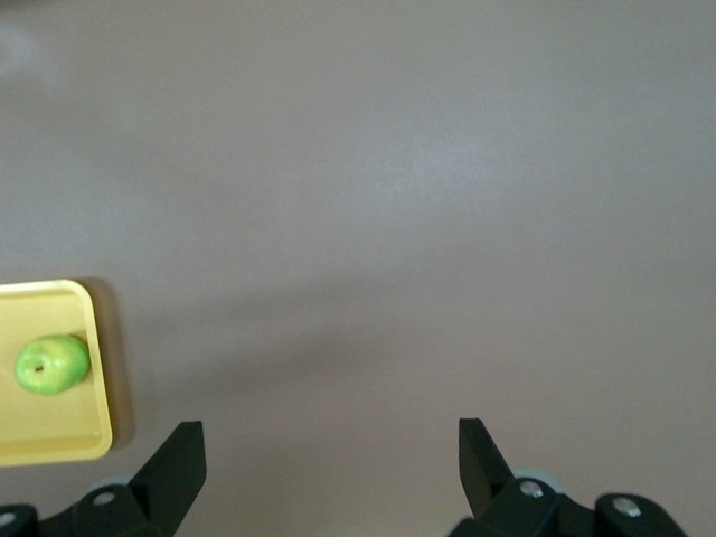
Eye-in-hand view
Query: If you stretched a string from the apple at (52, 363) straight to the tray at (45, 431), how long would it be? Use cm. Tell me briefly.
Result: Roughly 15.9 cm in a straight line.
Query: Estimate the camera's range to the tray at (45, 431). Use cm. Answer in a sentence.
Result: The depth is 64.5 cm.
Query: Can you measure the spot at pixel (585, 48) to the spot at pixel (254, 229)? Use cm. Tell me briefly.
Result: Somewhere around 50.9 cm.
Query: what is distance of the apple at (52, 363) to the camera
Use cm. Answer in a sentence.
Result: It's 56.6 cm away.
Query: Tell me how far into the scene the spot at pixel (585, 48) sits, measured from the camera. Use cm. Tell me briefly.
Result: About 57.1 cm from the camera.
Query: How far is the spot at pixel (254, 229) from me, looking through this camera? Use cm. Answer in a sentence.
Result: The camera is 60.8 cm from the spot at pixel (254, 229).
